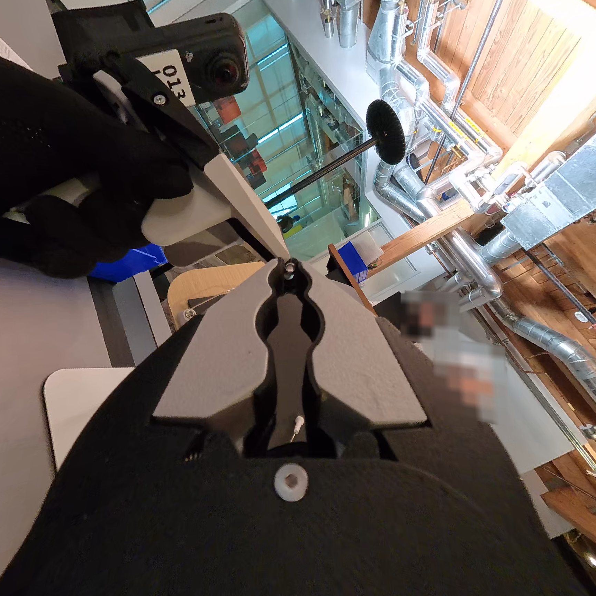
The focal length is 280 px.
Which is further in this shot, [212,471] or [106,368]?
[106,368]

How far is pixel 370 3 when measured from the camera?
3.270 metres

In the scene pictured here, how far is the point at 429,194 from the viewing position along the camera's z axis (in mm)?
2988

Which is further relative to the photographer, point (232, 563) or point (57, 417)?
point (57, 417)

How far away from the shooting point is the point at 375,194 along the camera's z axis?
14.092ft

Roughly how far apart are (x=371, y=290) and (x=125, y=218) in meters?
4.058

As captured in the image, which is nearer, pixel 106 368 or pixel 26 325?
pixel 26 325

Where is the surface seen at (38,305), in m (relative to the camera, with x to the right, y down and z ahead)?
(-0.340, 0.008, 0.355)

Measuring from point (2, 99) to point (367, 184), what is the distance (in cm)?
442.7

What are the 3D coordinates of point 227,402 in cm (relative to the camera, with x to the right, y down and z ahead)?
(-1.7, 2.5, 6.7)

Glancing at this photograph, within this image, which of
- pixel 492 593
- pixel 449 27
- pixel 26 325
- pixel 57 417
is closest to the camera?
pixel 492 593

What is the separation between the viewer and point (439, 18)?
8.318 ft

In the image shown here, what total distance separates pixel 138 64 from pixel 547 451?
17.437 ft

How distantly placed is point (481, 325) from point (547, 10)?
3.383 metres

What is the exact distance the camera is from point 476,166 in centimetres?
248.1

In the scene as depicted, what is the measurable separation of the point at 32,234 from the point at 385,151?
6.879 ft

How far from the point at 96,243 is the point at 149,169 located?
0.052 metres

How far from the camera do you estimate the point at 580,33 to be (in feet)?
5.532

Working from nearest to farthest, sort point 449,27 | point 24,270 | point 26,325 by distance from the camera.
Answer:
point 26,325, point 24,270, point 449,27

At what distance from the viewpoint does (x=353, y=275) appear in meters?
1.701

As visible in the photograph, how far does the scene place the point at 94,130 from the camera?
0.412ft

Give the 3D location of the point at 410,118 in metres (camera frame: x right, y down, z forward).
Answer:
(1.141, -1.839, 2.826)

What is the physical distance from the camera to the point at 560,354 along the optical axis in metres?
2.666
